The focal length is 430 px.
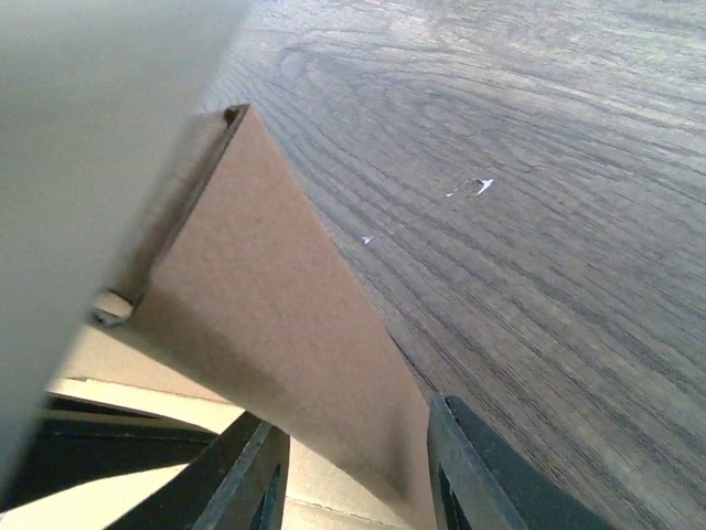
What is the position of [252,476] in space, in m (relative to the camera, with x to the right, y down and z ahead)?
(-0.016, 0.035, 0.071)

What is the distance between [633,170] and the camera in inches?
7.23

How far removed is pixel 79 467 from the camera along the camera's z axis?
0.248 feet

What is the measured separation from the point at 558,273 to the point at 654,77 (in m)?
0.126

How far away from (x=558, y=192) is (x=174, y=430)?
7.00 inches

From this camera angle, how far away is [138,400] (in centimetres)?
21.2

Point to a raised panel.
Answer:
(287,331)

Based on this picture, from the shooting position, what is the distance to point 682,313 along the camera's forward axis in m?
0.143

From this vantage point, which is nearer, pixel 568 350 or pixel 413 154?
pixel 568 350

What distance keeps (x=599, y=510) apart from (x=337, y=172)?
206mm

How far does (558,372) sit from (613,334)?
0.023 m

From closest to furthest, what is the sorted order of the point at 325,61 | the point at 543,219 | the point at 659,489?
the point at 659,489 < the point at 543,219 < the point at 325,61

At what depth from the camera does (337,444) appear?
77mm

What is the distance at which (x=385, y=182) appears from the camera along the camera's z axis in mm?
241

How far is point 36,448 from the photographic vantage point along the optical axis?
0.225ft

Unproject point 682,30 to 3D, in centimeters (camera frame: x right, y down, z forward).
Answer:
(17.4, -12.3, 22.4)

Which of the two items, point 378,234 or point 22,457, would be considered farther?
point 378,234

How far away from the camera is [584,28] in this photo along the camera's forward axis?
0.257 metres
